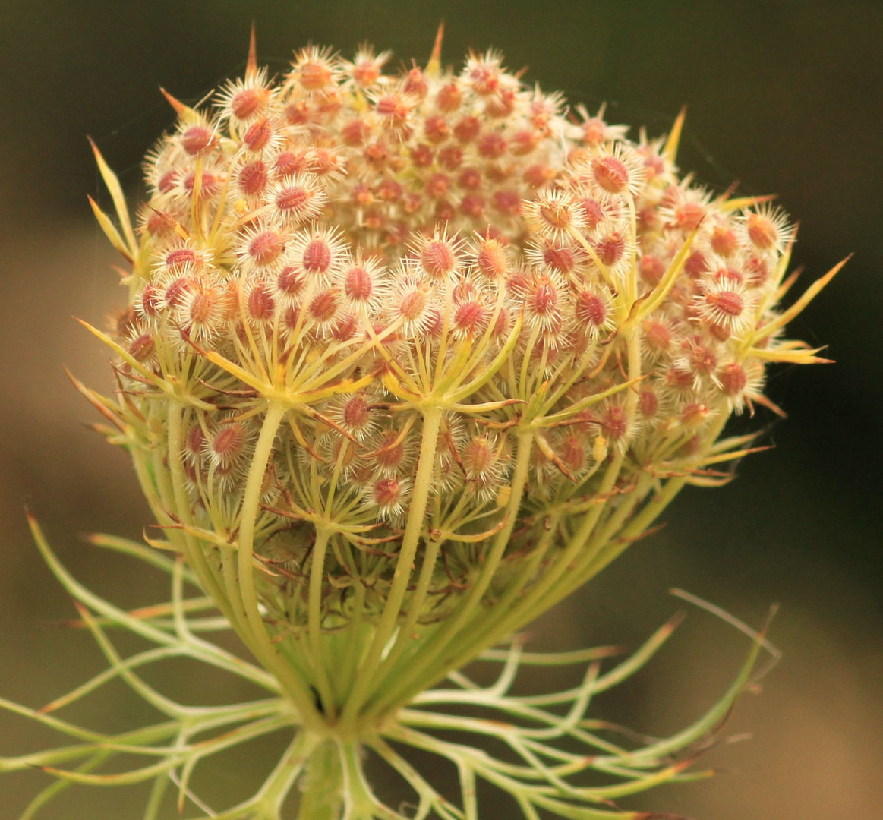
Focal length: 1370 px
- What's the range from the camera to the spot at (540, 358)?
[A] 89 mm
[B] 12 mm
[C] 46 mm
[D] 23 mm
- [A] 89 mm
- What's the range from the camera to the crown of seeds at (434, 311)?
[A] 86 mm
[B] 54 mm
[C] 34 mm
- [A] 86 mm
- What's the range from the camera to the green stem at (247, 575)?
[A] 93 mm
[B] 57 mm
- [A] 93 mm
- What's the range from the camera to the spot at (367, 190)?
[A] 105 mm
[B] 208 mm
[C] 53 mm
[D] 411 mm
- [A] 105 mm
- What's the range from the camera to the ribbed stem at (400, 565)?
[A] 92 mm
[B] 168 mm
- [A] 92 mm
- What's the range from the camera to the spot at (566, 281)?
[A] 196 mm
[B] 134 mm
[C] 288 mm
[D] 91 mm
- [D] 91 mm
